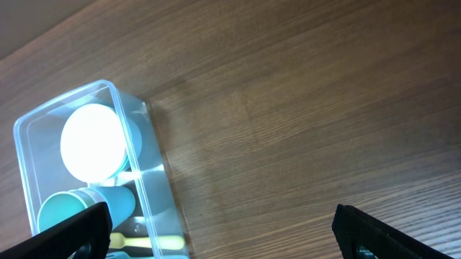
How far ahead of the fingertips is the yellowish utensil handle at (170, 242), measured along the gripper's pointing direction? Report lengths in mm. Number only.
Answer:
164
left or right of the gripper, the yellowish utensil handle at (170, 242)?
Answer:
left
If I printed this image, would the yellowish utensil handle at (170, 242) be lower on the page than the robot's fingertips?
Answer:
yes
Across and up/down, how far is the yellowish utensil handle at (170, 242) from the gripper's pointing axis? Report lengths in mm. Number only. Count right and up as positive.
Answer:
-85, -216
